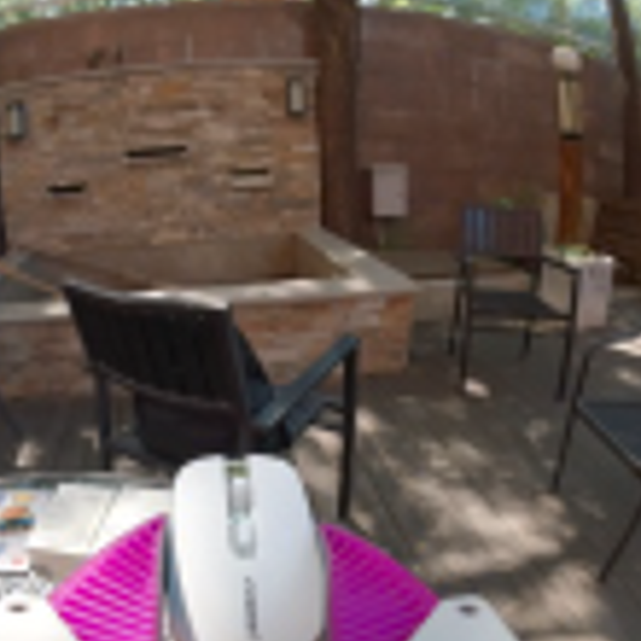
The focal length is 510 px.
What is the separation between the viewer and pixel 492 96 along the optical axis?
4.433m

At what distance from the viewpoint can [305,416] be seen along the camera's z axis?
1.351 meters

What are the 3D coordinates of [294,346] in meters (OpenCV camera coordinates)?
(-0.122, 0.124, 2.429)

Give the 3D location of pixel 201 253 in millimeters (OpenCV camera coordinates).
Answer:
(-929, -535, 3922)

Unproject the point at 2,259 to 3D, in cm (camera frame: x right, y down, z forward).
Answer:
(-245.6, -50.6, 341.9)

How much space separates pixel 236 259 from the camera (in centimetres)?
400.7

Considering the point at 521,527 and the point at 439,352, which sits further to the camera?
the point at 439,352

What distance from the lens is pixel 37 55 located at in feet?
10.723

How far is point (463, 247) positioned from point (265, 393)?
1.832 m

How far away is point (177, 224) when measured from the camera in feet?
12.837

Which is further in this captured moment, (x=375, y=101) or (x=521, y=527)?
(x=375, y=101)

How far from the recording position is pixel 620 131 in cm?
486.9

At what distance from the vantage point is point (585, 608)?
1.144 m

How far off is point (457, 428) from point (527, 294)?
0.886 meters

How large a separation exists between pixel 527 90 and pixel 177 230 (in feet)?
12.156

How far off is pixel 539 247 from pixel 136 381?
2408 millimetres

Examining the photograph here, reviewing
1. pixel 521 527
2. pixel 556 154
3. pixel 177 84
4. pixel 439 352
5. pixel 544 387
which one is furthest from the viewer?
pixel 556 154

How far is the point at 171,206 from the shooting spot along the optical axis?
385.8 centimetres

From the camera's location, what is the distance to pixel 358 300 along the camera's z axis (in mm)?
2450

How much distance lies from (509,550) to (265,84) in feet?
11.904

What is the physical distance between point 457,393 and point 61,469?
1.790m

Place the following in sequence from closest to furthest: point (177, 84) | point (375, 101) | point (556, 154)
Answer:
point (177, 84) < point (375, 101) < point (556, 154)

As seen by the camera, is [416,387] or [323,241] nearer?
[416,387]
